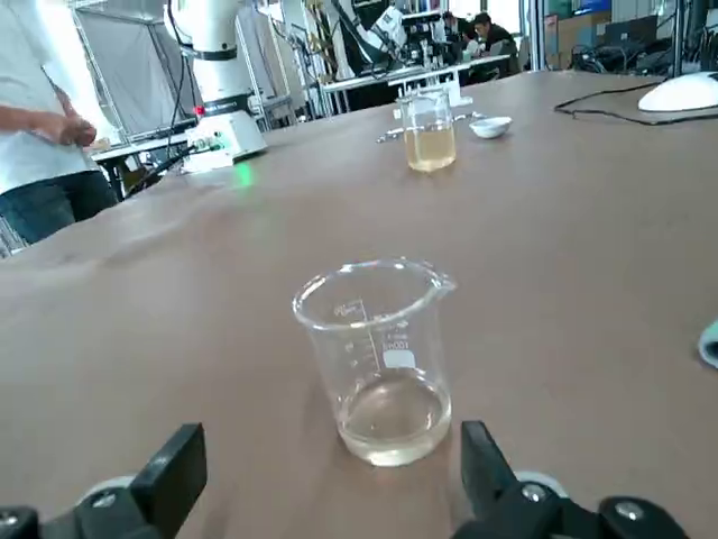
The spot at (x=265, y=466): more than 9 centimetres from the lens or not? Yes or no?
yes
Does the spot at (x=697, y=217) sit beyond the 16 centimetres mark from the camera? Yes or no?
yes
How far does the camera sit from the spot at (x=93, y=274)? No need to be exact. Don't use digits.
fifty centimetres
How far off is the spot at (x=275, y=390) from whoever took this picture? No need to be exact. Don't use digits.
twenty-four centimetres
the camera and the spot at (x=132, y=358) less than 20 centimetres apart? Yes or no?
no
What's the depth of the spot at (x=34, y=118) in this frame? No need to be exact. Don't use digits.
one hundred twenty-one centimetres
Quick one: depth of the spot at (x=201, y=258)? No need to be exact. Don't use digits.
forty-seven centimetres
